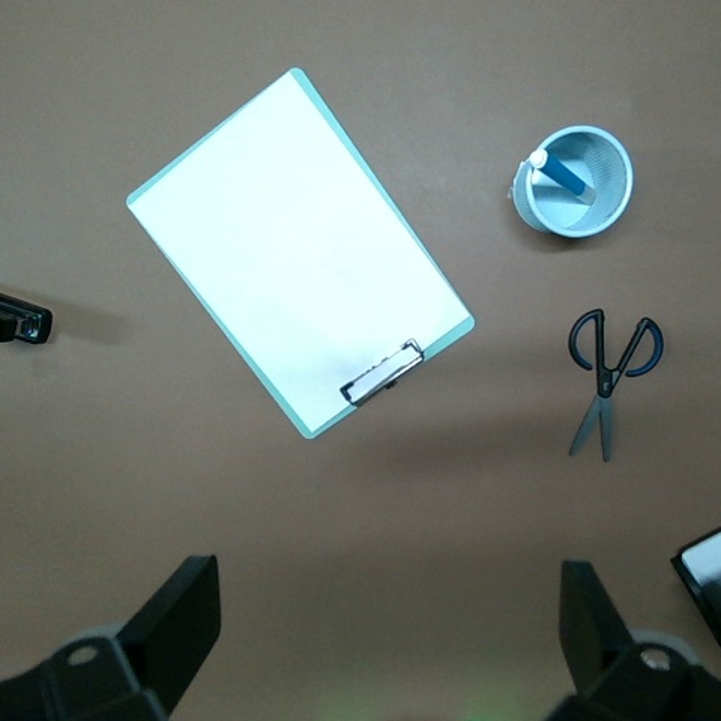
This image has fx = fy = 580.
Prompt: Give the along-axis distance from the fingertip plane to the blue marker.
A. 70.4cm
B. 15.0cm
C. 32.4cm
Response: C

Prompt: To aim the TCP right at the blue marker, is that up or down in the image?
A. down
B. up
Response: B

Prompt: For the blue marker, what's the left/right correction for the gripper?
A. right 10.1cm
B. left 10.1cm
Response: A

